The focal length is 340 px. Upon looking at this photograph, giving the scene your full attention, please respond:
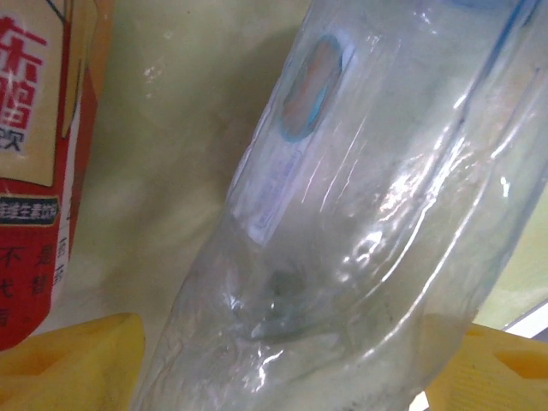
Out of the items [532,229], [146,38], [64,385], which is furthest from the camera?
[532,229]

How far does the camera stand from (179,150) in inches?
3.82

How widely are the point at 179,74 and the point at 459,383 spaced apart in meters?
0.107

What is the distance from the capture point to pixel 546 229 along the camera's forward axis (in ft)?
0.367

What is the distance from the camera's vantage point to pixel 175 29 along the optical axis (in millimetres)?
91

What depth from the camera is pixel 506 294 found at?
0.377ft

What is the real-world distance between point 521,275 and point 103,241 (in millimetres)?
137

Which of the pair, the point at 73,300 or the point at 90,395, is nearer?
the point at 90,395

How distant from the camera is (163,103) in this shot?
94mm

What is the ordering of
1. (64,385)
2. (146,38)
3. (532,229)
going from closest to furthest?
(64,385) → (146,38) → (532,229)

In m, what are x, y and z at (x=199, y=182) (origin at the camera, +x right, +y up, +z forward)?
(-0.022, 0.007, 0.099)

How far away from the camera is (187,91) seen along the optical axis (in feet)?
0.309

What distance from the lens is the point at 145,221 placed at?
0.328 feet

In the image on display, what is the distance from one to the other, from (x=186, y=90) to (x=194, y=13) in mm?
20

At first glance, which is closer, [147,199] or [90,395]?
[90,395]

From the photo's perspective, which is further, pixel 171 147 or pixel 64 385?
pixel 171 147

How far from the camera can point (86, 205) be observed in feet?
0.319

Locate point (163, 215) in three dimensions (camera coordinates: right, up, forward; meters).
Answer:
(-0.033, -0.003, 0.100)

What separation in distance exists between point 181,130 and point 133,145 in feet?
0.048

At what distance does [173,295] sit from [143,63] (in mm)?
69

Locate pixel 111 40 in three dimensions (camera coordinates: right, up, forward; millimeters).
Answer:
(-44, 45, 90)

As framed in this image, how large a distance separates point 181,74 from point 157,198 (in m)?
0.036

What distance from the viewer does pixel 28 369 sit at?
0.066m
